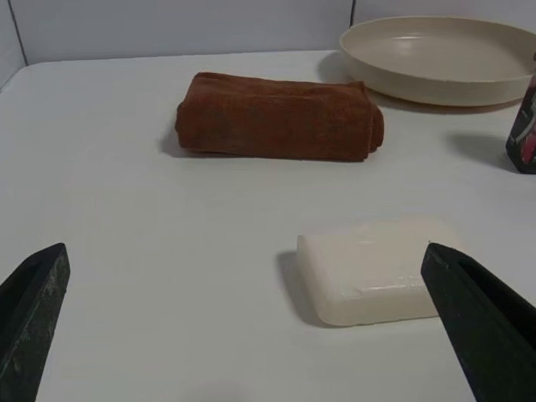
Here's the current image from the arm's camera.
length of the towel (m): 0.16
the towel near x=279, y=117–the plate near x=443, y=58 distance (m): 0.28
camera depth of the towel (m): 0.37
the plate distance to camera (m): 0.53
